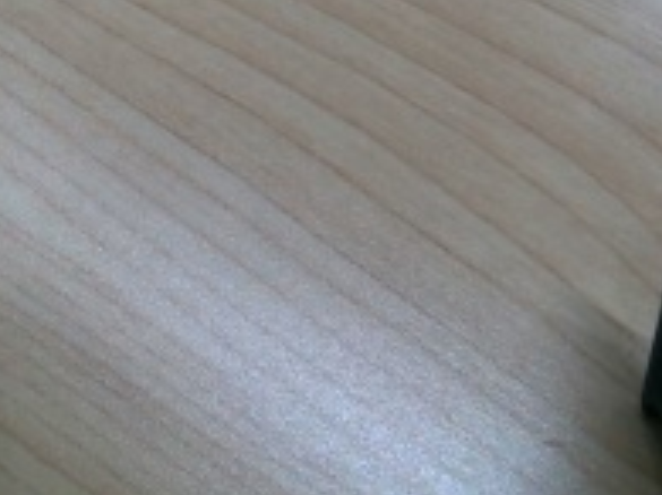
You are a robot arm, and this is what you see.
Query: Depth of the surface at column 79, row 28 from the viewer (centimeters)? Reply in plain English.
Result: From where the picture was taken, the surface at column 79, row 28 is about 11.9 cm away.
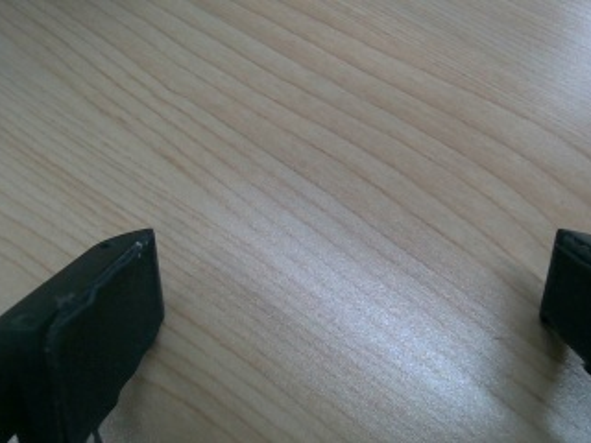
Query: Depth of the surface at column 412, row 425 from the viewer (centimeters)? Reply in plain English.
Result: From where the picture was taken, the surface at column 412, row 425 is about 8.6 cm away.
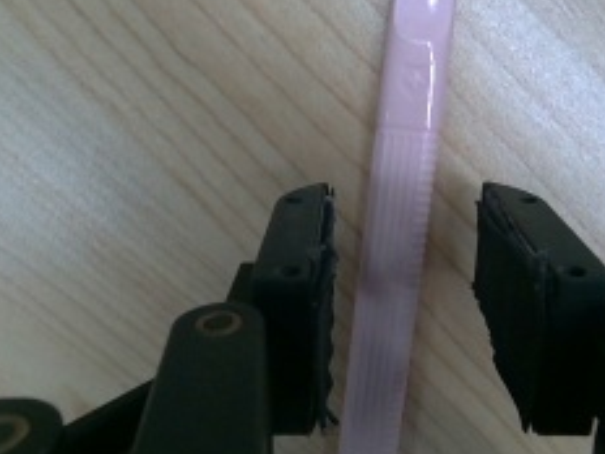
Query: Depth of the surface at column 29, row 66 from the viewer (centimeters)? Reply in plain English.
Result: From where the picture was taken, the surface at column 29, row 66 is about 12.4 cm away.
